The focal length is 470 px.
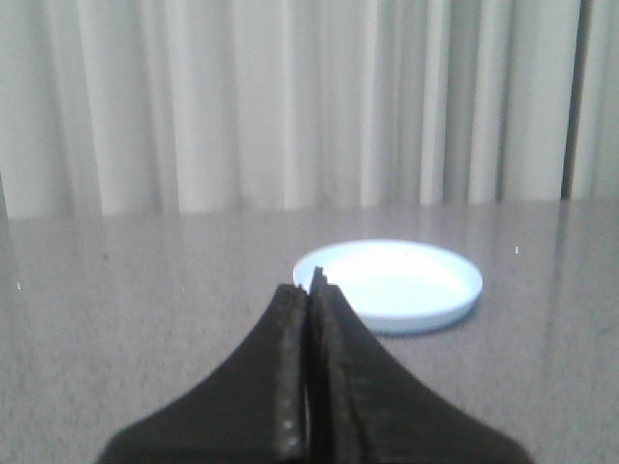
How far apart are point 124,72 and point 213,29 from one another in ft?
0.519

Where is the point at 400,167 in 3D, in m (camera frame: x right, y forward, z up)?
(0.157, 0.820, 0.074)

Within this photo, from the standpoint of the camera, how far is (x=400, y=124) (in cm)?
80.1

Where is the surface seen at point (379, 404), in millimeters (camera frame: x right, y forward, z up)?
(10, 69, -28)

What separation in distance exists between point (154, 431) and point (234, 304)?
407 mm

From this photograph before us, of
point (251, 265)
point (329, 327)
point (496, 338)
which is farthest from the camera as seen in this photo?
point (251, 265)

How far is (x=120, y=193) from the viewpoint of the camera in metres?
0.800

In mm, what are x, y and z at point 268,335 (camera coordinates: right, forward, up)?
(-8, 92, -24)

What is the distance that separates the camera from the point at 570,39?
0.762 meters

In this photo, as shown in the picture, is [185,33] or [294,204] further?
[294,204]

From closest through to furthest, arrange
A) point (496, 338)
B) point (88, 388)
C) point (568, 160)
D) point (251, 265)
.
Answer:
point (88, 388) → point (496, 338) → point (251, 265) → point (568, 160)

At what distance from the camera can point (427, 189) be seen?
2.669 ft

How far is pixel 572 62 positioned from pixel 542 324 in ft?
1.796

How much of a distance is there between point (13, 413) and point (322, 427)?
12.45 inches

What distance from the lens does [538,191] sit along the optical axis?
2.729 feet

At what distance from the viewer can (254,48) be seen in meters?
0.760

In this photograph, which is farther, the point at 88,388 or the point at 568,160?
the point at 568,160

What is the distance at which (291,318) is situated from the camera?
101mm

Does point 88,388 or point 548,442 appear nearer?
point 548,442

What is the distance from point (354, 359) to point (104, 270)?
54.2cm

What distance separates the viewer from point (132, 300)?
1.567 ft

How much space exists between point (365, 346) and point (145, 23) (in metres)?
0.785

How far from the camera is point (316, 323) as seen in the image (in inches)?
4.24
